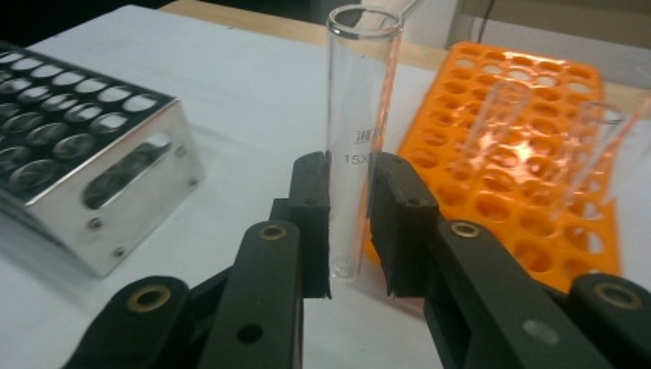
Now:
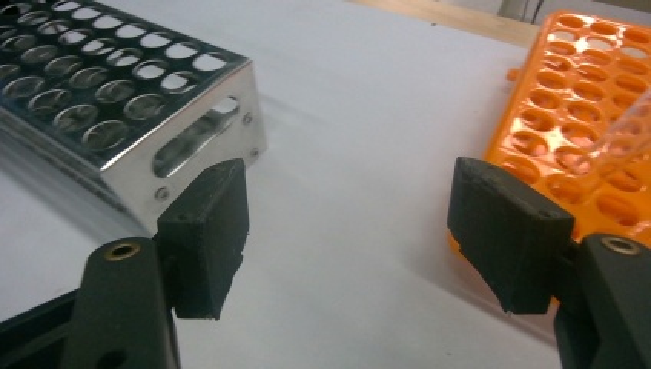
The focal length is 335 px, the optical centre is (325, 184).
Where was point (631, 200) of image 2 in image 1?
[504, 199]
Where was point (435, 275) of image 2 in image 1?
[354, 281]
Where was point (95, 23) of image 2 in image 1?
[34, 73]
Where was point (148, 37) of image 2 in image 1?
[84, 83]
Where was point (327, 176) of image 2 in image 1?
[261, 198]
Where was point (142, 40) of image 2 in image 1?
[78, 86]
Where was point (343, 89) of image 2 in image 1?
[279, 119]
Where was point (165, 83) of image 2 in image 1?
[96, 124]
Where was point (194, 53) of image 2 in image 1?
[126, 95]
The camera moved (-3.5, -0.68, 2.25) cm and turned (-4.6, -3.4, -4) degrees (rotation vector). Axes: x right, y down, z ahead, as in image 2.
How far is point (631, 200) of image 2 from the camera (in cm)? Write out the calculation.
Same point in image 1: (504, 199)
Lens distortion: small
Without the rotation = (504, 199) rotated by (4.6, 3.4, 4) degrees = (529, 186)
Parallax in x = 529 - 631 = -102 px
Pixels from centre = 529 - 325 = 204 px
Depth = (focal length · move right - pixels from centre · move ahead) / parallax = (335 · (-3.5) - 204 · 2.25) / (-102) = (-1172.5 - 459) / (-102) = -1631.5 / (-102) = 16.0 cm
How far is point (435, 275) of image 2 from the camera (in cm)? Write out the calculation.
Same point in image 1: (354, 281)
Lens distortion: small
Without the rotation = (354, 281) rotated by (4.6, 3.4, 4) degrees = (368, 255)
Parallax in x = 368 - 435 = -67 px
Pixels from centre = 368 - 325 = 43 px
Depth = (focal length · move right - pixels from centre · move ahead) / parallax = (335 · (-3.5) - 43 · 2.25) / (-67) = (-1172.5 - 96.75) / (-67) = -1269.25 / (-67) = 18.9 cm
